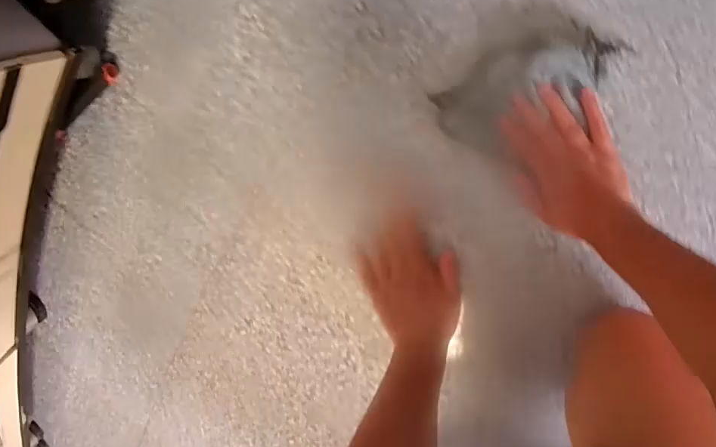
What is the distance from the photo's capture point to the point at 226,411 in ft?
2.332

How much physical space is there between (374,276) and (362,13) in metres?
0.295

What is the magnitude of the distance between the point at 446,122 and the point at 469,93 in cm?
3.9

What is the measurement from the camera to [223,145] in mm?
547

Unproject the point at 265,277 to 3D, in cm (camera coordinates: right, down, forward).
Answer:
(-12.2, 7.0, 59.8)

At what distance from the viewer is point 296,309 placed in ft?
1.989

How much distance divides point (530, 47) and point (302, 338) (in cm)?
46.4

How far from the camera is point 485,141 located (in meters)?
0.466

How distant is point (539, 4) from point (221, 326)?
1.917 feet

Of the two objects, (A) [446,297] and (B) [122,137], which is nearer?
(A) [446,297]

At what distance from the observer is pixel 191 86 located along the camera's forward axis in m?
0.530

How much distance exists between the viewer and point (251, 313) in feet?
2.044

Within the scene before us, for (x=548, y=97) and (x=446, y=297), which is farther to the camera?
(x=446, y=297)

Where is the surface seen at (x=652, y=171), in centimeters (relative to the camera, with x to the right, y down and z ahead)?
(33.2, -5.7, 45.0)

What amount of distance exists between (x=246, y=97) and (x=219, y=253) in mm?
206

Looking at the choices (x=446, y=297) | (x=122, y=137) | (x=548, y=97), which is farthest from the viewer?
(x=122, y=137)

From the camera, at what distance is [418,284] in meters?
0.509

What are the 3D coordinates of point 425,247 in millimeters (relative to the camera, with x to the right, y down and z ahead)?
(75, 27, 518)

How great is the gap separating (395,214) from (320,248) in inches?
4.19

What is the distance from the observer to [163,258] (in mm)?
629

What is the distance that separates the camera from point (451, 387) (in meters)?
0.618

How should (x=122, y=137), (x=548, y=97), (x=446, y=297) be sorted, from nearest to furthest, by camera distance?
(x=548, y=97) → (x=446, y=297) → (x=122, y=137)
